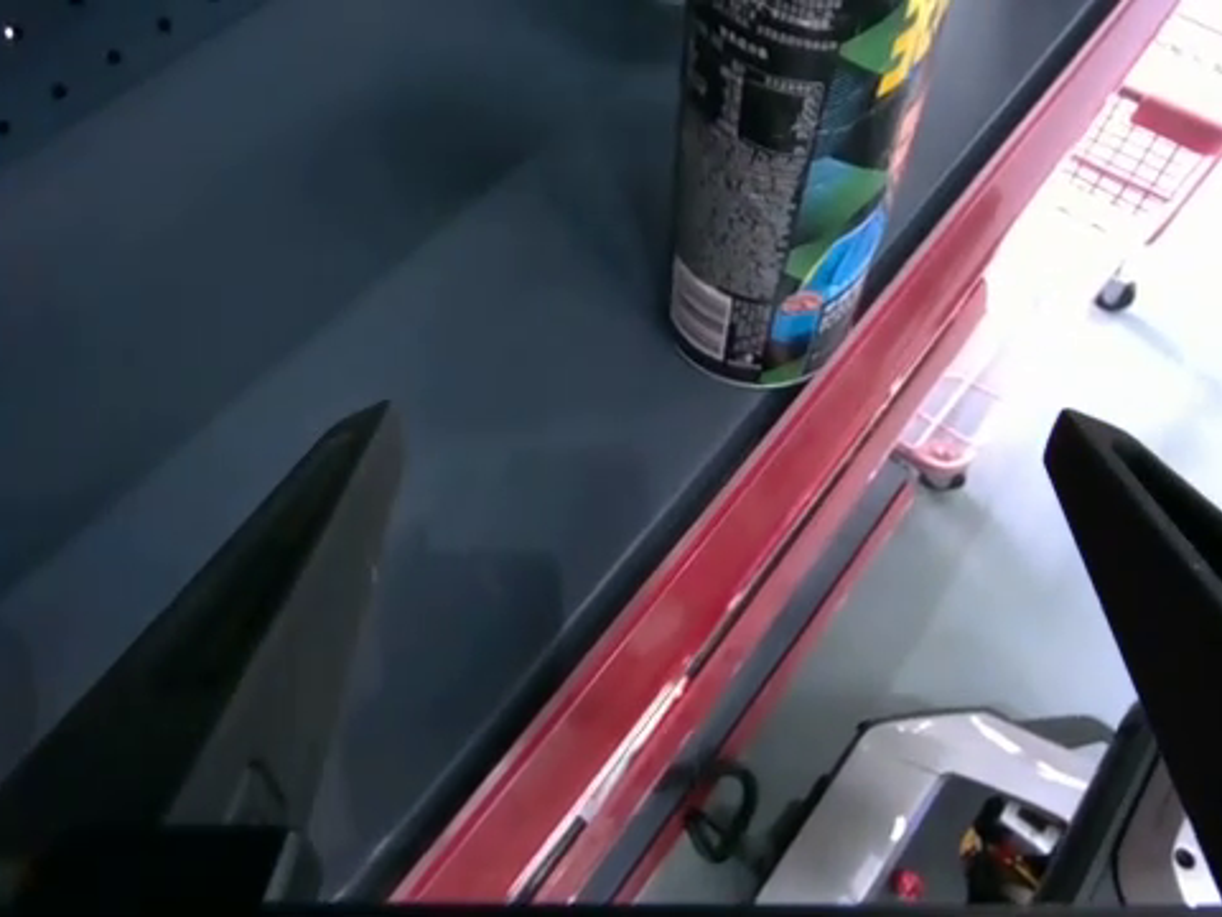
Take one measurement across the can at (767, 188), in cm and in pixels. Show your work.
Real span: about 5.7 cm
Endpoints: (674, 182), (890, 196)
Span in the image = sqrt((890 - 674)^2 + (196 - 182)^2) = 216 px
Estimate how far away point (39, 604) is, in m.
0.243
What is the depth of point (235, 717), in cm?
7.7
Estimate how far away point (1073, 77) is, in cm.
36.5
